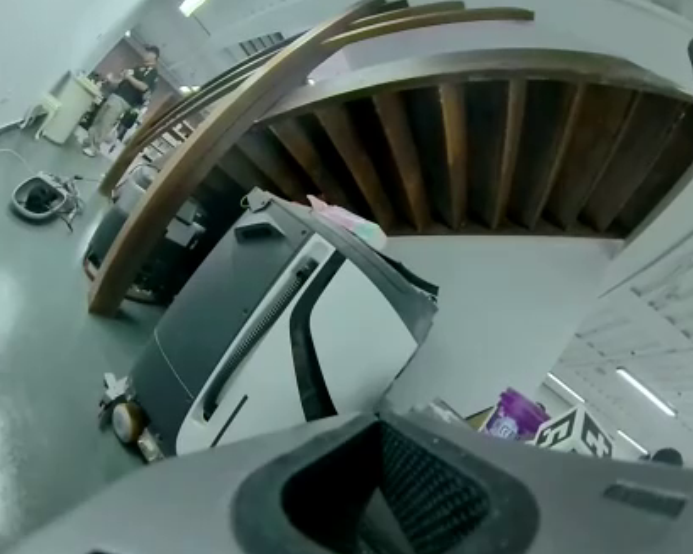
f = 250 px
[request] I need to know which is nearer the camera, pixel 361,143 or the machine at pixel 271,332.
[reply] the machine at pixel 271,332
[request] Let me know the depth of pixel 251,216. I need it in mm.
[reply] approx. 718 mm
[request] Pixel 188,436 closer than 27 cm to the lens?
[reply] no
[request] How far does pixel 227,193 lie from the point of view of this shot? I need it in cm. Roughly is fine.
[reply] approx. 171 cm
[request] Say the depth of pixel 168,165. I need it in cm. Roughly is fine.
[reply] approx. 107 cm
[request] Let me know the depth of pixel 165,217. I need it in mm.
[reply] approx. 1119 mm
